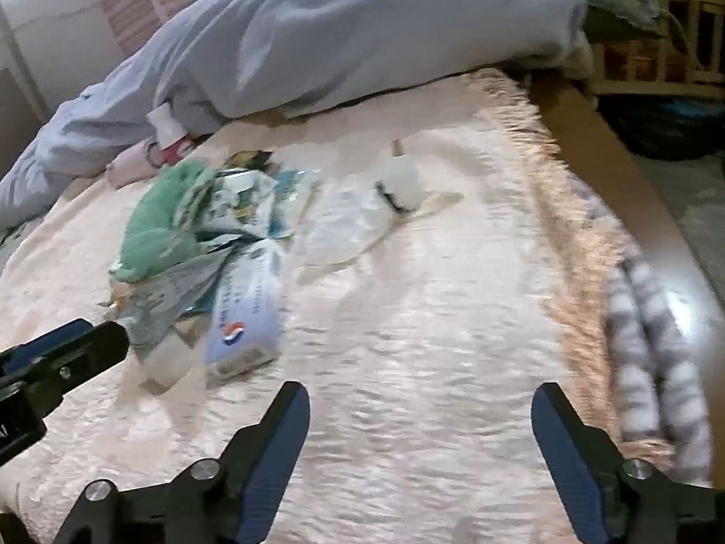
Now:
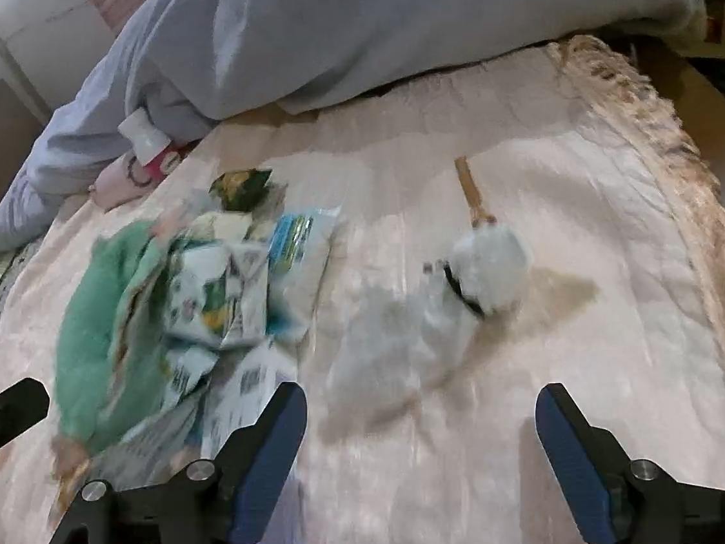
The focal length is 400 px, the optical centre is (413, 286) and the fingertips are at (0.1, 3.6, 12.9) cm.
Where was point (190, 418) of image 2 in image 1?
[213, 275]
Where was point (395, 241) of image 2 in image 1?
[354, 186]
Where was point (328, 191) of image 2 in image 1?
[312, 164]
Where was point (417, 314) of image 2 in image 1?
[363, 214]
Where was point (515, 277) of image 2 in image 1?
[420, 193]
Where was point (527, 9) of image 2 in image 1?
[447, 50]
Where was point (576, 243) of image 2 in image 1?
[455, 176]
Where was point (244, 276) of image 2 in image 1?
[261, 194]
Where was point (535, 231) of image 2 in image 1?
[434, 172]
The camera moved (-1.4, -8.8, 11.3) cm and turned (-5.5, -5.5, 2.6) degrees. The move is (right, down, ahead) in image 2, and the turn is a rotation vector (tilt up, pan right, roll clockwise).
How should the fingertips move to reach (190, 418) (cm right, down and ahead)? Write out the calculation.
Same point in image 1: (213, 275)
Lens distortion: too large to triangulate
Depth by eye: about 16.1 cm
Right of the camera: about -10.6 cm
Down from the camera: about 6.3 cm
From the fingertips = (right, down, depth) - fingertips = (-10.6, 6.3, 16.1) - (0.1, 3.6, 12.9) = (-10.7, 2.7, 3.2) cm
If I closed now, would that point be between the fingertips? no
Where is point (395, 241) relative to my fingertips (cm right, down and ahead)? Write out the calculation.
Same point in image 1: (354, 186)
Lens distortion: small
Corrected for the turn = (354, 186) rotated by (5.5, 5.5, -2.6) degrees = (386, 147)
Disparity in y = 147 - 241 = -94 px
Pixels from centre = 147 - 286 = -139 px
Depth = (focal length * move down - pixels from centre * move ahead) / disparity = (400 * (-8.8) - (-139) * 11.3) / (-94) = (-3520 - (-1570.7)) / (-94) = -1949.3 / (-94) = 20.7 cm
Right of the camera = (x - centre x) * depth / focal length = (395 - 413) * 20.7 / 400 = -0.9 cm
Down from the camera = (y - centre y) * depth / focal length = (241 - 286) * 20.7 / 400 = -2.3 cm
From the fingertips = (right, down, depth) - fingertips = (-0.9, -2.3, 20.7) - (0.1, 3.6, 12.9) = (-1.0, -5.9, 7.8) cm
If I closed now, would that point be between the fingertips? no
